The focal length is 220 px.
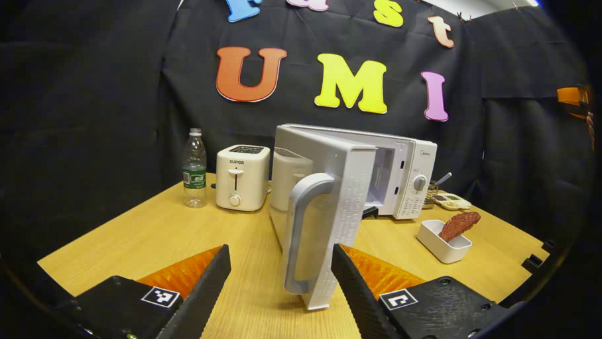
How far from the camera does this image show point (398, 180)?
500 mm

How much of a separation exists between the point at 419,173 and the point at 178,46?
1.074 metres

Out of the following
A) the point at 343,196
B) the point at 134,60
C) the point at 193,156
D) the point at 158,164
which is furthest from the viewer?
the point at 158,164

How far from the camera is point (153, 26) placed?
0.534 m

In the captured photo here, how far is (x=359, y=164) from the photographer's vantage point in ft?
0.540

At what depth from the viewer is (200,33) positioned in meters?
0.695

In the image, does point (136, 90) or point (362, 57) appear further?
point (362, 57)

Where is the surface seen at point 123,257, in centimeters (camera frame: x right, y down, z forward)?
(-29.0, 17.7, 23.0)

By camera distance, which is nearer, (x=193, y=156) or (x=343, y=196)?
(x=343, y=196)

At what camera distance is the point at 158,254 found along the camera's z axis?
0.278 m

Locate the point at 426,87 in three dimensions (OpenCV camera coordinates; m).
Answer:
(0.625, -0.436, 0.834)

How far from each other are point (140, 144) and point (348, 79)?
95.1cm

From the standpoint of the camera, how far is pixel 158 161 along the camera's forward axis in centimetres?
79.8

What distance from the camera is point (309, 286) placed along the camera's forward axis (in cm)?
20.2

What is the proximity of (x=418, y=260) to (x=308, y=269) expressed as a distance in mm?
266

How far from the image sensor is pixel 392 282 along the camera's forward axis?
3.62 inches

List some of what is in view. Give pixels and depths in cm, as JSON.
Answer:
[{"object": "microwave", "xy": [397, 176], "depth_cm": 49.8}]

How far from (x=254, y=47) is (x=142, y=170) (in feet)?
2.579
